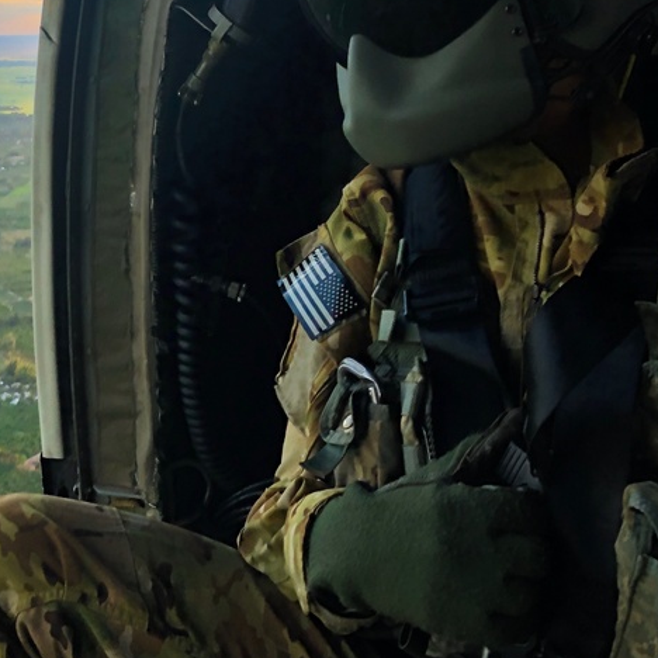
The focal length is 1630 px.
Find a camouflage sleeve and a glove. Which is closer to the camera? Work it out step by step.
Camouflage sleeve: pixel (310, 392), depth ≈ 137.9 cm
Glove: pixel (436, 554), depth ≈ 112.7 cm
Comparison: 112.7 < 137.9
Answer: glove
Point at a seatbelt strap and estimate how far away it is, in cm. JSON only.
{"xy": [591, 419], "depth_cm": 112.0}
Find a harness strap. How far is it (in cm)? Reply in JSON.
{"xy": [449, 305], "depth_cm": 126.5}
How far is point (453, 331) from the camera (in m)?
1.261
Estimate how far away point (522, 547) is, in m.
1.116
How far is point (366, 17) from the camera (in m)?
1.269
